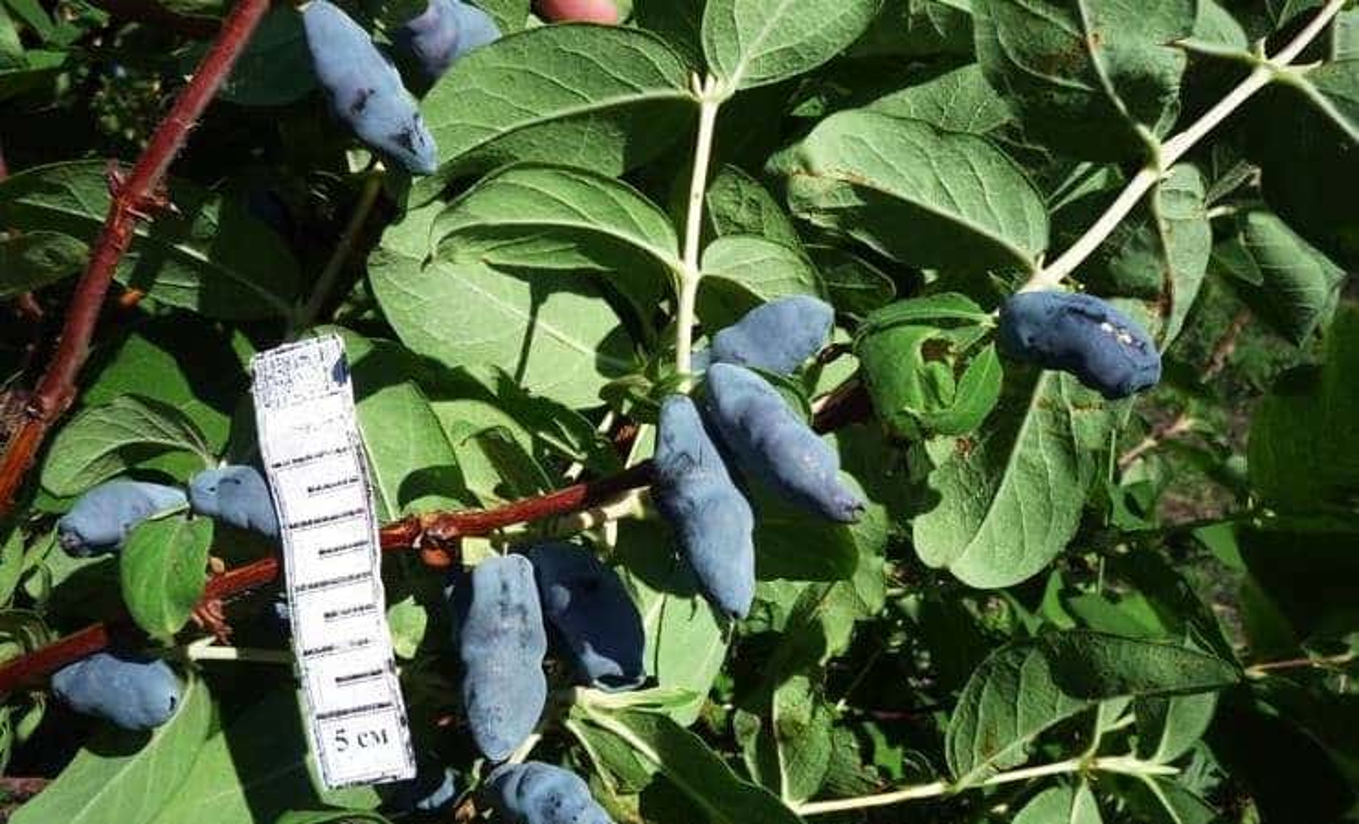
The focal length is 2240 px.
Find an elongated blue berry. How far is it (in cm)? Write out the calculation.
Pixel: (704, 509)
Edge pixels: (667, 399), (742, 617)
Size in the image = √((742 − 667)² + (617 − 399)²) = 231 px
Real size ≈ 3.4 cm
Distance = focal length × real size / size in the image = 2240 × 3.4 / 231 = 33.0 cm
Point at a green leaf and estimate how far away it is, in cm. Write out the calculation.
Pixel: (1060, 692)
Edge pixels: (950, 729), (1233, 667)
Size in the image = √((1233 − 950)² + (729 − 667)²) = 290 px
Real size ≈ 5.5 cm
Distance = focal length × real size / size in the image = 2240 × 5.5 / 290 = 42.5 cm
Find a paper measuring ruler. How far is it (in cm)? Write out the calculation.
Pixel: (331, 562)
Edge pixels: (294, 345), (368, 782)
Size in the image = √((368 − 294)² + (782 − 345)²) = 443 px
Real size ≈ 6.9 cm
Distance = focal length × real size / size in the image = 2240 × 6.9 / 443 = 34.9 cm
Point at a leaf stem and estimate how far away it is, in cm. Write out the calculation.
Pixel: (990, 782)
Edge pixels: (796, 808), (1174, 768)
Size in the image = √((1174 − 796)² + (808 − 768)²) = 380 px
Real size ≈ 7.8 cm
Distance = focal length × real size / size in the image = 2240 × 7.8 / 380 = 46.0 cm
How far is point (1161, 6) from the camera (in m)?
0.367
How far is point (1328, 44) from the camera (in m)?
0.397
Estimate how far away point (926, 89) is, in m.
0.417
